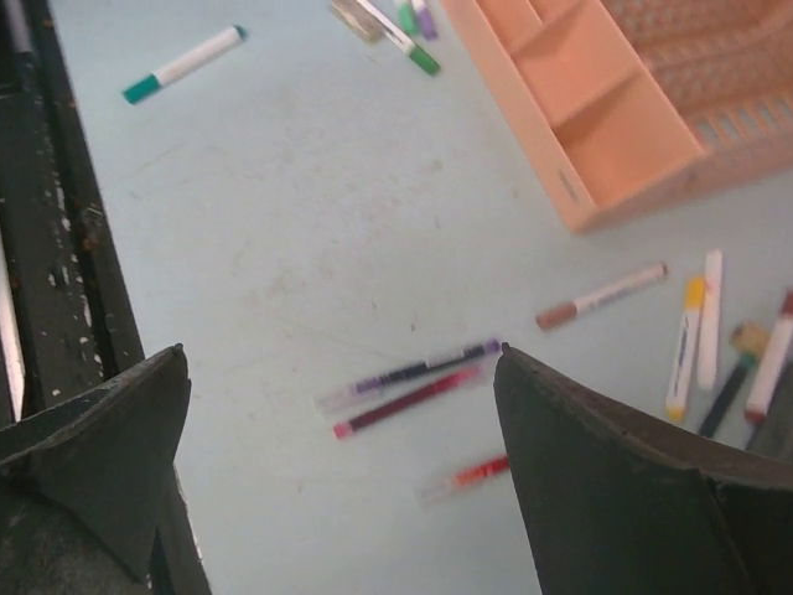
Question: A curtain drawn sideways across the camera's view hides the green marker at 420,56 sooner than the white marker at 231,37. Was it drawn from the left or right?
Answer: Right.

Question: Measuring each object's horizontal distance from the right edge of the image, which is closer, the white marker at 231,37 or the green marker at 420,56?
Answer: The green marker.

